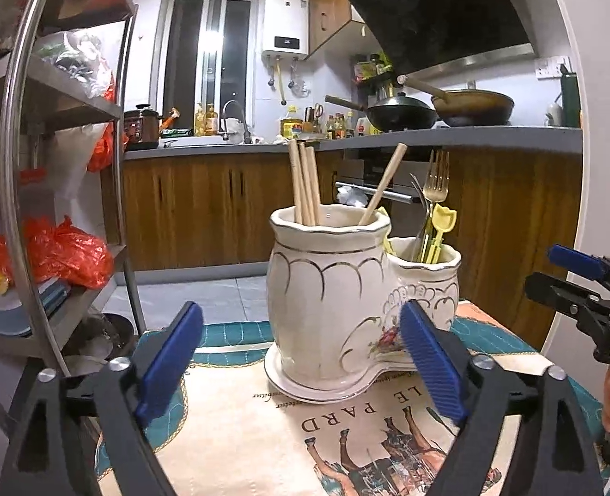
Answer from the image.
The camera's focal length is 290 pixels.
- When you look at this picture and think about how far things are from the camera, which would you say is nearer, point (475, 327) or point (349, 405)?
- point (349, 405)
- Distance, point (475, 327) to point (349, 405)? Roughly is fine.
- 20cm
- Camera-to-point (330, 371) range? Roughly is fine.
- 19cm
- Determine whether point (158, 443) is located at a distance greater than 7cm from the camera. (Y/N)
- Y
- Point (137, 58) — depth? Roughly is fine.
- 140cm
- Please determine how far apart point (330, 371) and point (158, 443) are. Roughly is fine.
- 14cm
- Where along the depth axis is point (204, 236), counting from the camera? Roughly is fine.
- 154cm
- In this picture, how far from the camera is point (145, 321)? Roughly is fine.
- 116cm
